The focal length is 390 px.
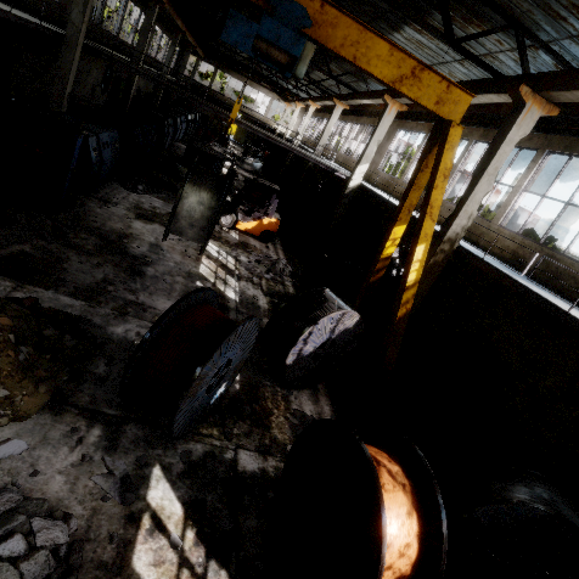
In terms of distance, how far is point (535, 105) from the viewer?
341 inches

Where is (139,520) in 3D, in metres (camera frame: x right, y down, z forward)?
(-1.74, 2.69, 4.69)

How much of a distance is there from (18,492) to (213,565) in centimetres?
230

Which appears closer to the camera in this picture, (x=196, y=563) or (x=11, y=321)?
(x=196, y=563)

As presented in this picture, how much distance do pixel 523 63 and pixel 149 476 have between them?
12.7 meters

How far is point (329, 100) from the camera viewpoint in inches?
1118

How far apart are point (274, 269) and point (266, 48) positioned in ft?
25.3

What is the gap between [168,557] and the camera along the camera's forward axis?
14.7 ft

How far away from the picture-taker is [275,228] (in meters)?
16.9

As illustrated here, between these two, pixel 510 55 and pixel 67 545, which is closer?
pixel 67 545

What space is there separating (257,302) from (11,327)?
249 inches

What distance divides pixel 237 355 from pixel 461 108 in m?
7.30

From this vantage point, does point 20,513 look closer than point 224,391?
Yes

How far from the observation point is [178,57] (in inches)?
2004

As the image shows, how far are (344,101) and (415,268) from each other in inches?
765

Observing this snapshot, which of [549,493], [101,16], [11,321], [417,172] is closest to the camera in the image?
[549,493]

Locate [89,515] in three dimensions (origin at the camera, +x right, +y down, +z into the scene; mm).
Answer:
(-2229, 2519, 4515)

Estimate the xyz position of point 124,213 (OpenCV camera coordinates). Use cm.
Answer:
(-537, -253, 1295)

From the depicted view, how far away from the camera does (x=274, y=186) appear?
16.5 metres

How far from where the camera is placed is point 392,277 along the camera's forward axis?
17456 millimetres

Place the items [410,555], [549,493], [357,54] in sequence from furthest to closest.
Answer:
1. [357,54]
2. [549,493]
3. [410,555]

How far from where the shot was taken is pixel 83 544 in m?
4.23

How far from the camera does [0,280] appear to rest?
24.2 feet
